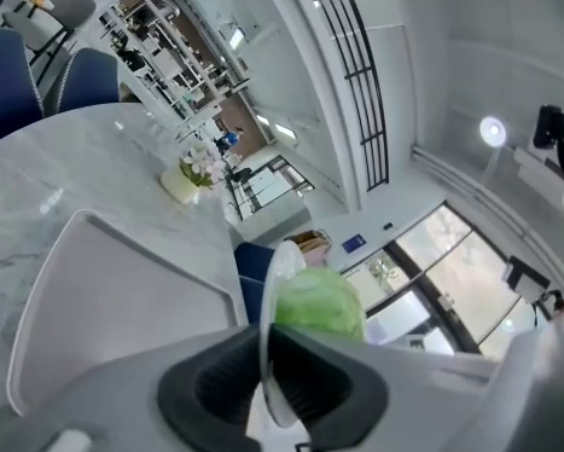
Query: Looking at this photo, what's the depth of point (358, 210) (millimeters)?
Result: 4290 millimeters
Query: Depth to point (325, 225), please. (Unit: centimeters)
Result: 440.3 centimeters
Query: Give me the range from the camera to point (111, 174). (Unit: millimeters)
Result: 292 millimeters
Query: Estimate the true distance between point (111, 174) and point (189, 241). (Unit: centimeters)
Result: 25.6 centimeters
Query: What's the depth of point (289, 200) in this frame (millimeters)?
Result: 4741 millimeters
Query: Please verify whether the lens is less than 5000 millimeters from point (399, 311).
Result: yep
